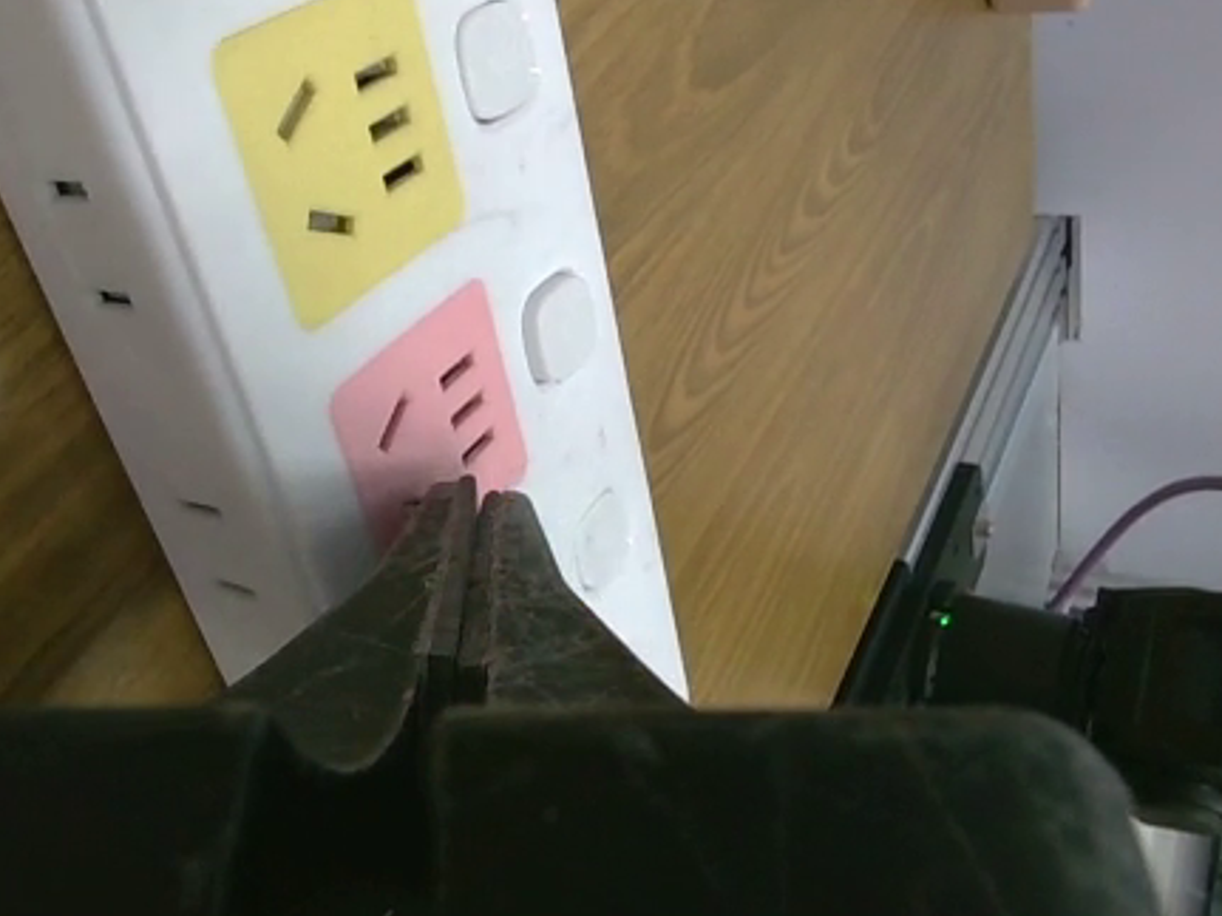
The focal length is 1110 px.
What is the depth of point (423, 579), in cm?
10.8
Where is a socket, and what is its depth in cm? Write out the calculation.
Location: (330, 97)
Endpoints: (304, 6), (392, 270)
Apparent size = √((392 − 304)² + (270 − 6)²) = 278 px
Real size ≈ 3.3 cm
Depth = focal length × real size ÷ apparent size = 1110 × 3.3 ÷ 278 = 13.2 cm
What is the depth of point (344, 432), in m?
0.136
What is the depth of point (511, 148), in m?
0.157
